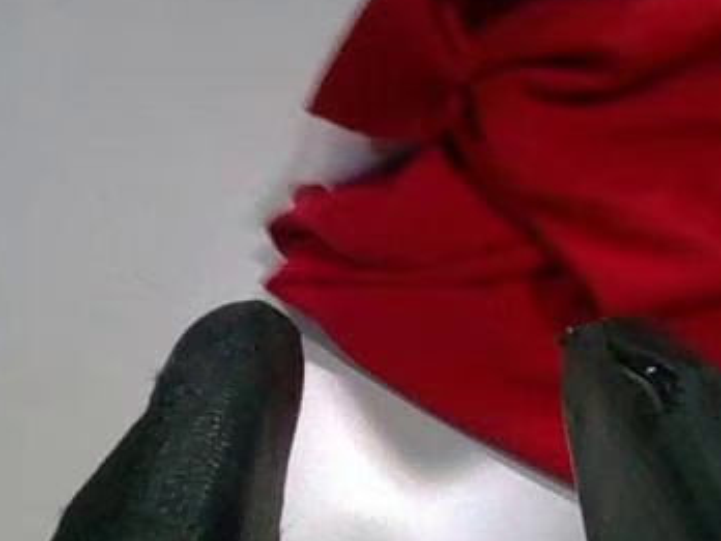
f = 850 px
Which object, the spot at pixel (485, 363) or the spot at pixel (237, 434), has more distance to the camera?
The spot at pixel (485, 363), I'd say.
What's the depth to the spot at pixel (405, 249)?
About 21.0 centimetres.
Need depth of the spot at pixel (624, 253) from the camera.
It's 20.3 centimetres away.
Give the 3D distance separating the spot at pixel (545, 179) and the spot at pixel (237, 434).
Estimated: 15.2 centimetres.
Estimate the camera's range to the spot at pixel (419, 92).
About 21.9 centimetres.
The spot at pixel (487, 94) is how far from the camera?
Its depth is about 21.4 centimetres.
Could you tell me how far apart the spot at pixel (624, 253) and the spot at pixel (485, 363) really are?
I get 4.5 centimetres.
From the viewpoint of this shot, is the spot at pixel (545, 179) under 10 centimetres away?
nope
